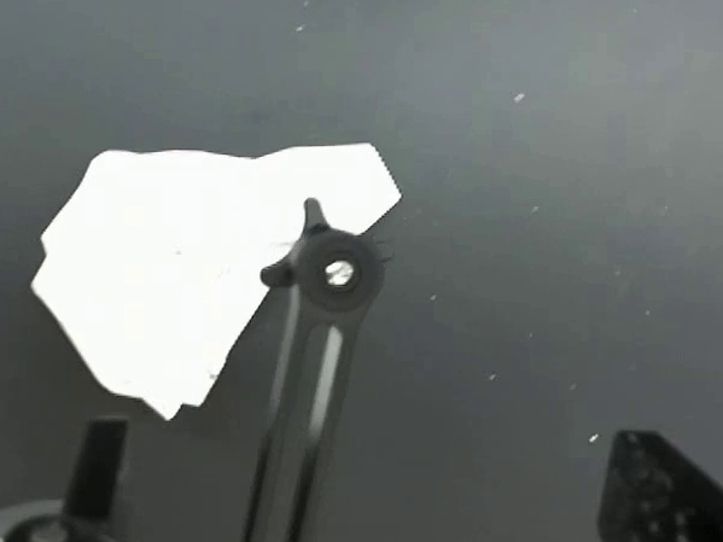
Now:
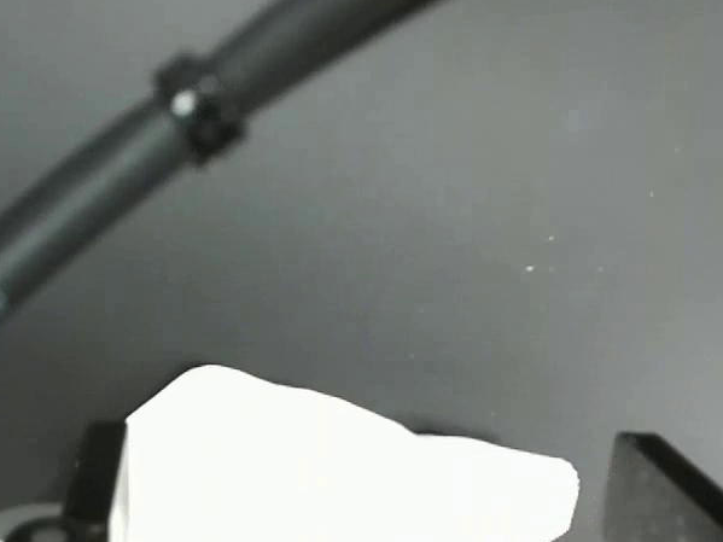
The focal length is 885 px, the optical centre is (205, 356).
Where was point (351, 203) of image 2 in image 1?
[166, 22]
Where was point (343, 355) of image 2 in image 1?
[197, 123]
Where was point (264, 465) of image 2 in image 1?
[171, 211]
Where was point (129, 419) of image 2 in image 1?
[74, 205]
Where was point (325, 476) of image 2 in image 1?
[214, 208]
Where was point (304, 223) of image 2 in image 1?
[140, 46]
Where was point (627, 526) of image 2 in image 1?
on the gripper
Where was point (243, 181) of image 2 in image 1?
[92, 32]
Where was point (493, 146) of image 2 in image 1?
out of view
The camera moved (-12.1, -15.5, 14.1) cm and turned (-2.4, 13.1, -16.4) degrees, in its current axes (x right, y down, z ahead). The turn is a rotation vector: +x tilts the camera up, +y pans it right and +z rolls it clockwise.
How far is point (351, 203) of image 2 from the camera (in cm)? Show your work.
Match in image 1: (166, 22)
Lens distortion: small
With the camera's turn undone = (166, 22) rotated by (2.4, -13.1, 16.4) degrees = (65, -56)
Parallax in x = 65 − 351 = -286 px
Pixels from centre = 65 − 205 = -140 px
Depth = (focal length × move right − pixels from centre × move ahead) ÷ parallax = (885 × (-12.1) − (-140) × 14.1) ÷ (-286) = (-10708.5 − (-1974)) ÷ (-286) = -8734.5 ÷ (-286) = 30.5 cm
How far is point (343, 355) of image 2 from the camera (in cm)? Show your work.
Match in image 1: (197, 123)
Lens distortion: small
With the camera's turn undone = (197, 123) rotated by (2.4, -13.1, 16.4) degrees = (67, 56)
Parallax in y = 56 − 355 = -299 px
Pixels from centre = 56 − 356 = -300 px
Depth = (focal length × move down − pixels from centre × move ahead) ÷ parallax = (885 × (-15.5) − (-300) × 14.1) ÷ (-299) = (-13717.5 − (-4230)) ÷ (-299) = -9487.5 ÷ (-299) = 31.7 cm
